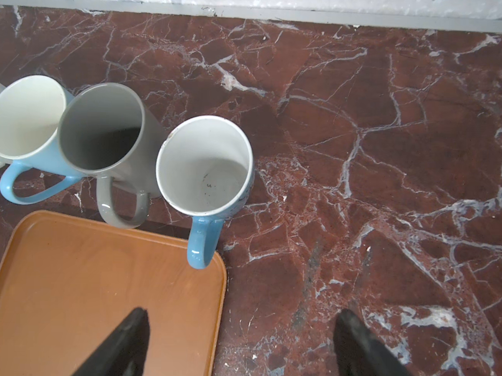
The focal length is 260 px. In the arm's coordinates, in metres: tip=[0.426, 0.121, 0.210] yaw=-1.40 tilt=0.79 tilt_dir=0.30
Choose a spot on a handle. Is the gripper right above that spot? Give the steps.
Handle: at (18, 167)
Spot straight below the gripper: (258, 281)
Error right in the picture ≈ -0.220 m
Error up in the picture ≈ 0.100 m
Picture right, in the arm's axes = (cos(yaw), sin(yaw)) = (cos(-1.40), sin(-1.40)) = (0.170, -0.985)
Picture up, in the arm's axes = (-sin(yaw), cos(yaw)) = (0.985, 0.170)
Move = error right · picture right + error up · picture up = -0.220 · (0.170, -0.985) + 0.100 · (0.985, 0.170) = (0.061, 0.234) m
Target = tip + move = (0.426, 0.121) + (0.061, 0.234) = (0.487, 0.355) m
Length of the move = √(0.061² + 0.234²) = 0.242 m
Lined up (within 0.02 m)? 0.242 ≥ 0.02, so no
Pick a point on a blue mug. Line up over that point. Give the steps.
Blue mug: at (28, 107)
Spot straight below the gripper: (258, 281)
Error right in the picture ≈ -0.234 m
Error up in the picture ≈ 0.166 m
Picture right, in the arm's axes = (cos(yaw), sin(yaw)) = (cos(-1.40), sin(-1.40)) = (0.170, -0.985)
Picture up, in the arm's axes = (-sin(yaw), cos(yaw)) = (0.985, 0.170)
Move = error right · picture right + error up · picture up = -0.234 · (0.170, -0.985) + 0.166 · (0.985, 0.170) = (0.124, 0.259) m
Target = tip + move = (0.426, 0.121) + (0.124, 0.259) = (0.550, 0.380) m
Length of the move = √(0.124² + 0.259²) = 0.287 m
Lined up to begin with (within 0.02 m)? 0.287 ≥ 0.02, so no
